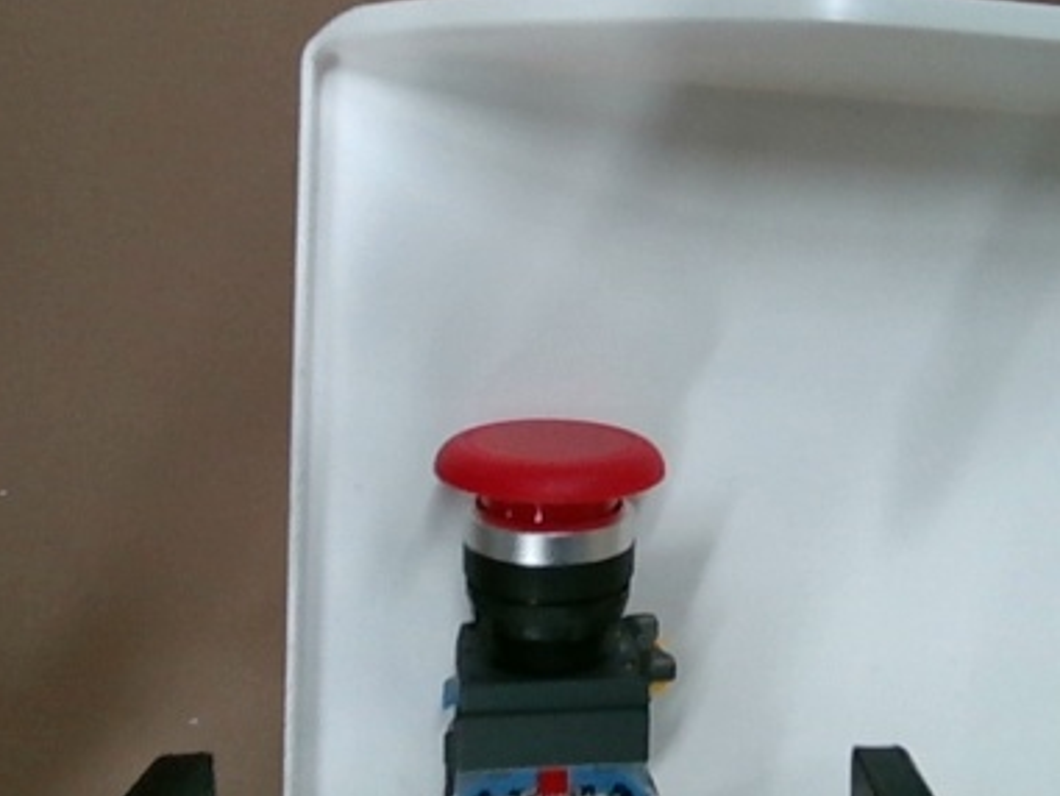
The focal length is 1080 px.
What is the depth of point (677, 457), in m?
0.210
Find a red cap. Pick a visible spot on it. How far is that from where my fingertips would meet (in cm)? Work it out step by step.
Where the fingertips would meet: at (534, 769), depth ≈ 16.4 cm
Red cap: at (532, 471), depth ≈ 18.6 cm
Ahead = object depth − fingertip depth = 18.6 − 16.4 = 2.2 cm
Right of the fingertips ≈ -0.2 cm
Down from the fingertips ≈ -4.3 cm
Distance = √(ahead² + right² + down²) = √(2.2² + (-0.2)² + (-4.3)²) = 4.8 cm
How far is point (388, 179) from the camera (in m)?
0.192
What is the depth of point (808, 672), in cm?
22.1
